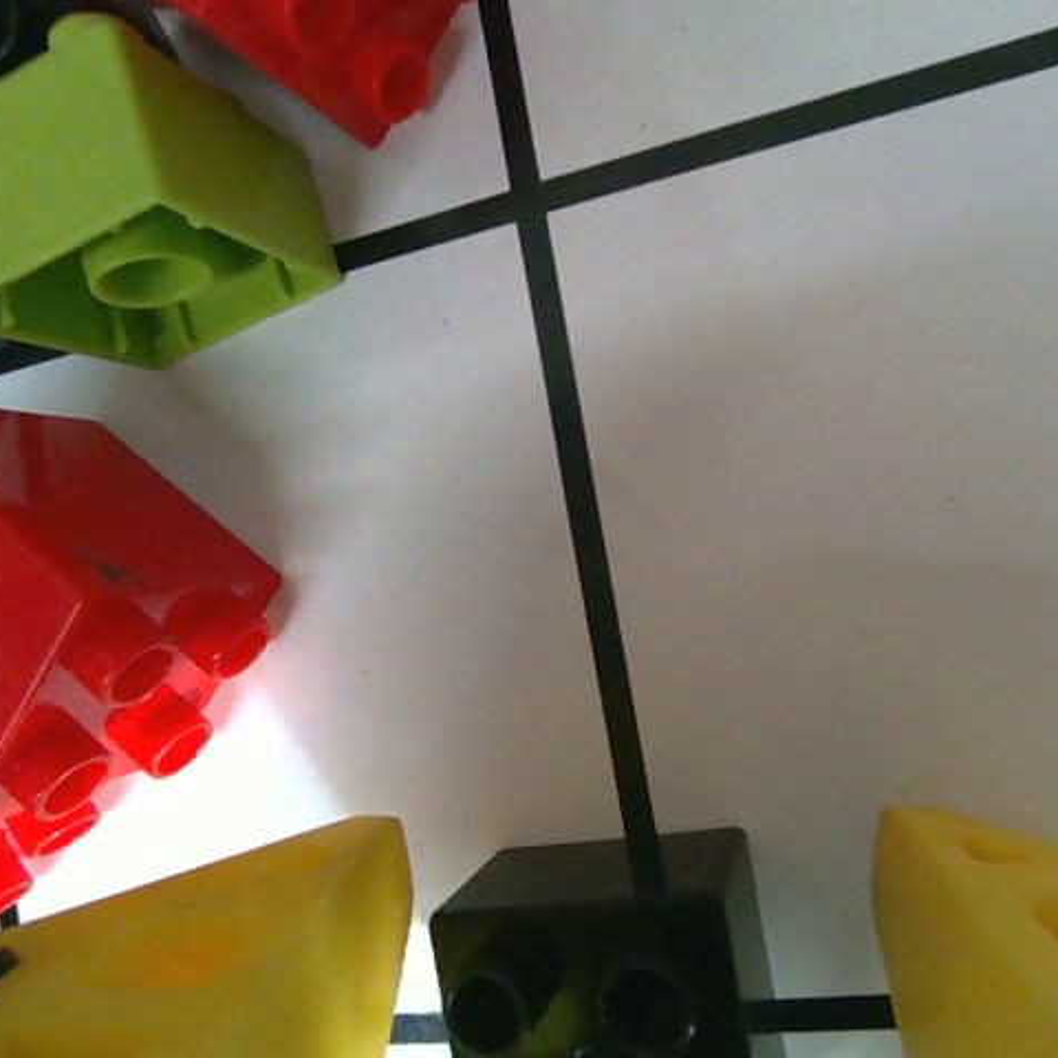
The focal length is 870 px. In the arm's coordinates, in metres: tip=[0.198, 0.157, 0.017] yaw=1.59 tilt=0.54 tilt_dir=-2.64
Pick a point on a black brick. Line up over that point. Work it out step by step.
Black brick: pixel (594, 951)
Going straight down, the gripper lands at: (637, 859)
Error right in the picture: about -0.003 m
Error up in the picture: about -0.008 m
Picture right, in the arm's axes = (cos(yaw), sin(yaw)) = (cos(1.59), sin(1.59)) = (-0.019, 1.000)
Picture up, in the arm's axes = (-sin(yaw), cos(yaw)) = (-1.000, -0.019)
Move = error right * picture right + error up * picture up = -0.003 * (-0.019, 1.000) + (-0.008) * (-1.000, -0.019) = (0.008, -0.003) m
Target = tip + move = (0.198, 0.157) + (0.008, -0.003) = (0.206, 0.154) m
Distance to move = sqrt(0.008^2 + (-0.003)^2) = 0.009 m
Lined up already (within 0.02 m)? 0.009 < 0.02, so yes
